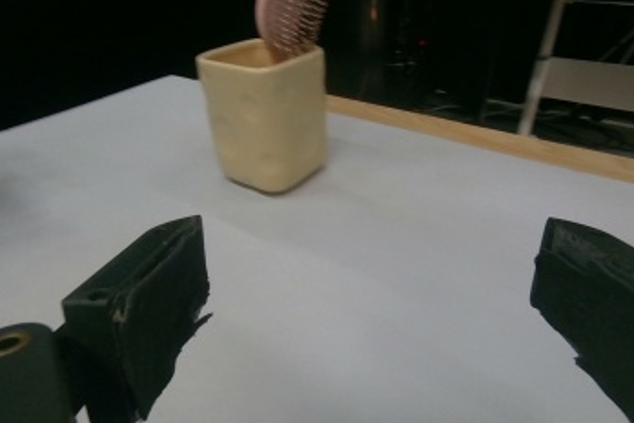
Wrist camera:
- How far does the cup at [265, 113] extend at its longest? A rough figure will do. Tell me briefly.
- Estimated 0.14 m.
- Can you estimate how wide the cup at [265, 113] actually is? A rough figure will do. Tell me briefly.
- Around 0.10 m across.
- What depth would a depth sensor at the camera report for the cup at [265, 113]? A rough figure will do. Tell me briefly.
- Approximately 0.30 m.
